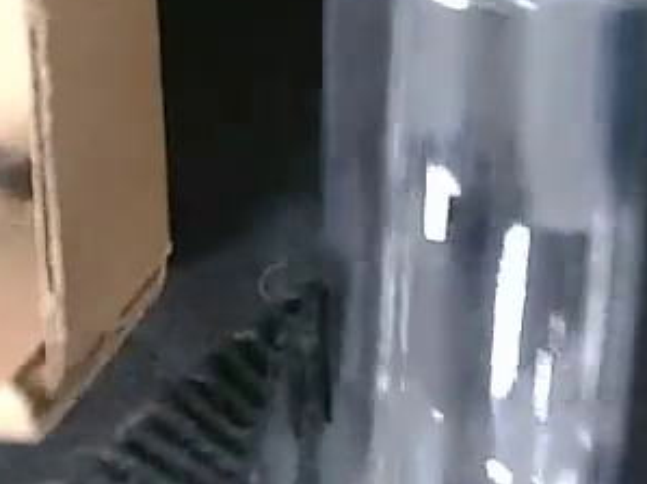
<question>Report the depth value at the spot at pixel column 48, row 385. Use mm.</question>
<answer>109 millimeters</answer>
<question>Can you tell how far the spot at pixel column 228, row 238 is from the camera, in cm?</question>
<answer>15.5 centimeters</answer>
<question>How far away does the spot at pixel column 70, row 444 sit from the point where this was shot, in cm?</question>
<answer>16.9 centimeters</answer>
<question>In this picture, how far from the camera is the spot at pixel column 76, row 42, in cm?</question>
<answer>11.2 centimeters</answer>
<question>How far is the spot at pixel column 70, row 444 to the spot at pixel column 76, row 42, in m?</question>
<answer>0.081 meters</answer>
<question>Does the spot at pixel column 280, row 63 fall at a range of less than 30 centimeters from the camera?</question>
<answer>Yes</answer>
